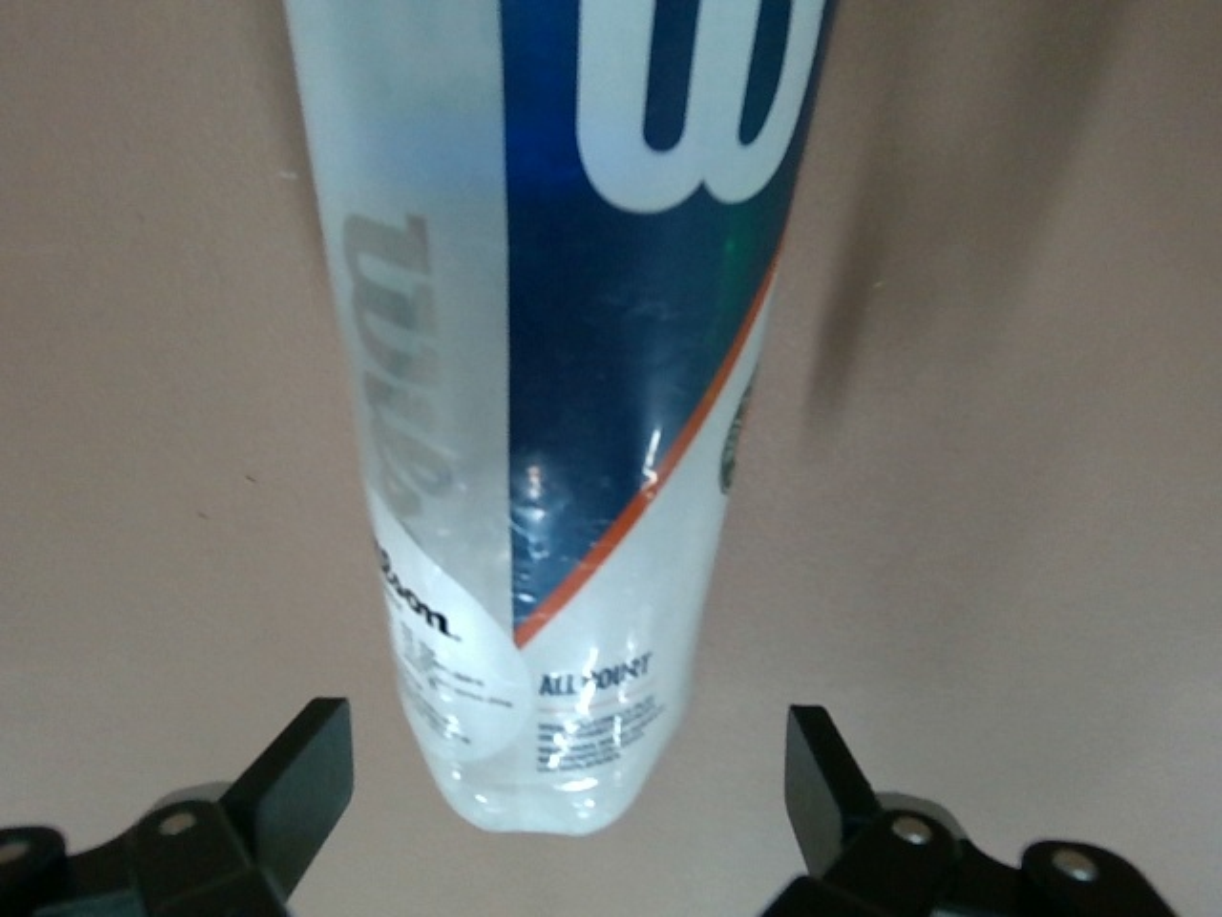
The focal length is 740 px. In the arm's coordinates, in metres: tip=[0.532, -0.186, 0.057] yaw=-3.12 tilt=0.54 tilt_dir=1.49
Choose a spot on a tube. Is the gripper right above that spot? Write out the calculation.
Tube: at (554, 182)
Where the gripper would land: (570, 746)
Gap right in the picture ≈ 0.007 m (measured parallel to the ground, though from here the point appears left of the landing spot)
Gap up in the picture ≈ 0.123 m
Picture right, in the arm's axes = (cos(yaw), sin(yaw)) = (cos(-3.12), sin(-3.12)) = (-1.000, -0.022)
Picture up, in the arm's axes = (-sin(yaw), cos(yaw)) = (0.022, -1.000)
Move = gap right · picture right + gap up · picture up = 0.007 · (-1.000, -0.022) + 0.123 · (0.022, -1.000) = (-0.004, -0.123) m
Goal = tip + move = (0.532, -0.186) + (-0.004, -0.123) = (0.528, -0.309) m
Length of the move = √((-0.004)² + (-0.123)²) = 0.123 m
Lined up (within 0.02 m)? 0.123 ≥ 0.02, so no
